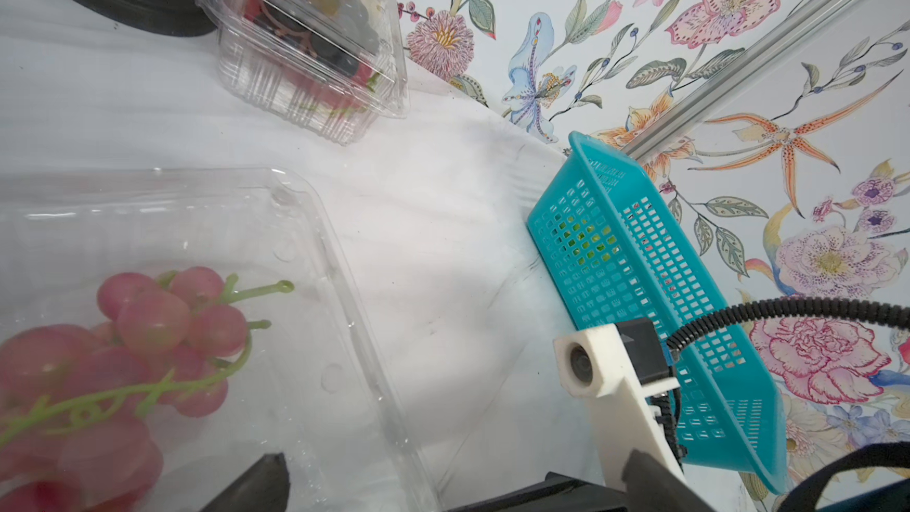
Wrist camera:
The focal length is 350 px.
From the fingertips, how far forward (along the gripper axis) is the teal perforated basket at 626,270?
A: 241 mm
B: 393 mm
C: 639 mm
A

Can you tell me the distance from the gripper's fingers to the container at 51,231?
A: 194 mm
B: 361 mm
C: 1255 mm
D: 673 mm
A

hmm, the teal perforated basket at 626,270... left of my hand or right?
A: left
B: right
B

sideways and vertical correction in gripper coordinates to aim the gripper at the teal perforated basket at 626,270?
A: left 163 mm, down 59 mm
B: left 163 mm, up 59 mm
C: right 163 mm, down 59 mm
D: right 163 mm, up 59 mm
C

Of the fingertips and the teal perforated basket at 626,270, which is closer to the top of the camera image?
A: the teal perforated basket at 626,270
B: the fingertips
A

